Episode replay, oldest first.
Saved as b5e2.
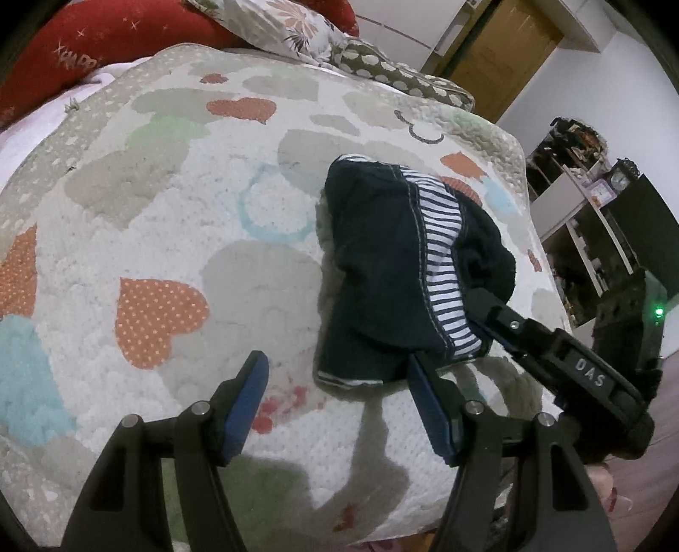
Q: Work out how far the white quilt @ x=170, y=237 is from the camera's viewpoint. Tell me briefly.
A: The scene depth at the white quilt @ x=170, y=237 is 14.6 cm.
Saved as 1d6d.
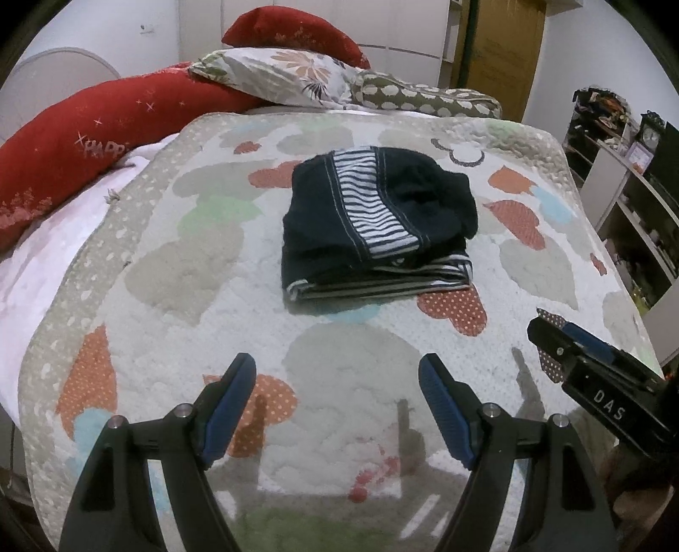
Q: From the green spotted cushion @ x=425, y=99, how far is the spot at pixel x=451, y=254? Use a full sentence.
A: The distance of the green spotted cushion @ x=425, y=99 from the spot at pixel x=451, y=254 is about 57.0 cm.
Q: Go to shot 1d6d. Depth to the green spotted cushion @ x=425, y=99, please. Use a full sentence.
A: From where the picture was taken, the green spotted cushion @ x=425, y=99 is about 53.5 cm away.
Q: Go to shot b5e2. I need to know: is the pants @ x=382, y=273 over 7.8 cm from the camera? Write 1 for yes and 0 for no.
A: 1
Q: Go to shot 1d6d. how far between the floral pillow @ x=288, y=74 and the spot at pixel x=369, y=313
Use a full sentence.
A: In the real scene, the floral pillow @ x=288, y=74 and the spot at pixel x=369, y=313 are separated by 60.1 cm, point to point.
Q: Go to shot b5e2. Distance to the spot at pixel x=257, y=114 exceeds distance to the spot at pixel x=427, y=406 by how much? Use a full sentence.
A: Depth-wise, the spot at pixel x=257, y=114 exceeds the spot at pixel x=427, y=406 by 17.7 cm.
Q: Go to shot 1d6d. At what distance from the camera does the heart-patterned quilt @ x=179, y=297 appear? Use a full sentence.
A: The heart-patterned quilt @ x=179, y=297 has a depth from the camera of 18.4 cm.
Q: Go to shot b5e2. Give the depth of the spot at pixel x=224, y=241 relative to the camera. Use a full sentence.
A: Looking through the camera, the spot at pixel x=224, y=241 is about 16.1 cm away.
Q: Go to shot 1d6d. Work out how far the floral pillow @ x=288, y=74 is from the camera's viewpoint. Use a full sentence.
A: As far as I can tell, the floral pillow @ x=288, y=74 is 47.9 cm from the camera.
